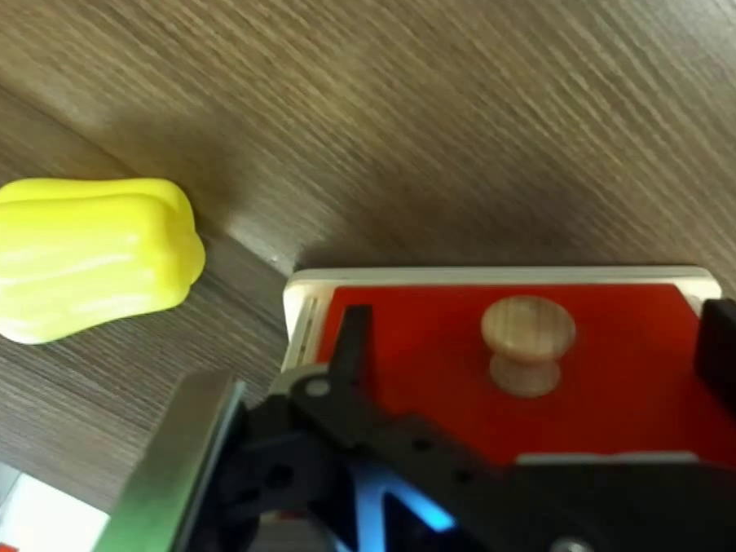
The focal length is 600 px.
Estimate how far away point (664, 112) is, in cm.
18.5
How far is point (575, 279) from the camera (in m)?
0.206
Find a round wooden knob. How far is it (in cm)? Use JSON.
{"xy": [528, 331], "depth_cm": 16.1}
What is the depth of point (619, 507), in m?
0.087
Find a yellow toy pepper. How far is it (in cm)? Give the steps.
Position in the image: (80, 258)
Opposite edges: (59, 179), (98, 324)
Size in pixels = √((98 - 59)² + (324 - 179)²) = 150 px
Actual size ≈ 4.6 cm
Depth = focal length × actual size / size in pixels = 600 × 4.6 / 150 = 18.4 cm
